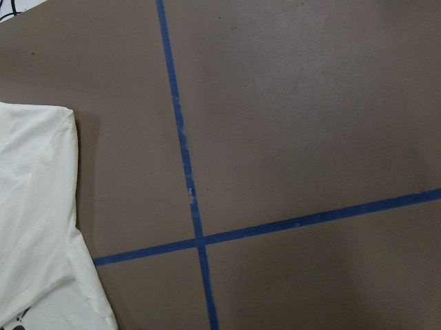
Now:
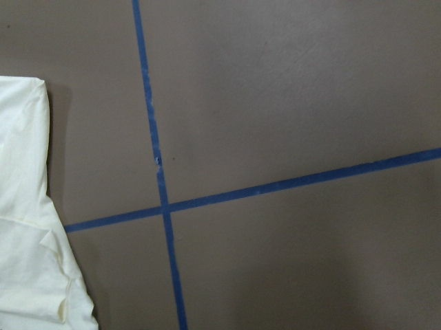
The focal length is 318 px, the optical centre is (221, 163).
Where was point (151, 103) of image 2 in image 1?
[183, 132]
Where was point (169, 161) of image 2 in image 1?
[203, 191]
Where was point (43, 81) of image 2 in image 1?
[71, 110]
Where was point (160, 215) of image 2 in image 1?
[195, 248]
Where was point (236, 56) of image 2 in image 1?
[270, 82]
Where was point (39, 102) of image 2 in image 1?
[68, 132]
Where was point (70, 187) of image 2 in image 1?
[100, 218]
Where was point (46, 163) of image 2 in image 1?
[75, 194]
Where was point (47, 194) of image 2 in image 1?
[76, 227]
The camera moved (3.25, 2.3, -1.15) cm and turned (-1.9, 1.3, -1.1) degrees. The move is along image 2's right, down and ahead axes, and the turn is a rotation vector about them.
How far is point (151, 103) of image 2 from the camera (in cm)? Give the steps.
In image 1: (183, 132)
Lens distortion: small
Corrected for the turn = (183, 132) rotated by (1.9, -1.3, 1.1) degrees = (176, 120)
Disparity in x = 176 - 151 = 25 px
Pixels from centre = 176 - 221 = -45 px
Depth = (focal length * move right - pixels from centre * move ahead) / disparity = (318 * 3.25 - (-45) * (-1.15)) / 25 = (1033.5 - 51.75) / 25 = 981.75 / 25 = 39.3 cm
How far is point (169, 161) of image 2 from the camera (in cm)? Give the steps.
In image 1: (203, 191)
Lens distortion: small
Corrected for the turn = (203, 191) rotated by (1.9, -1.3, 1.1) degrees = (195, 180)
Disparity in x = 195 - 169 = 26 px
Pixels from centre = 195 - 221 = -26 px
Depth = (focal length * move right - pixels from centre * move ahead) / disparity = (318 * 3.25 - (-26) * (-1.15)) / 26 = (1033.5 - 29.9) / 26 = 1003.6 / 26 = 38.6 cm
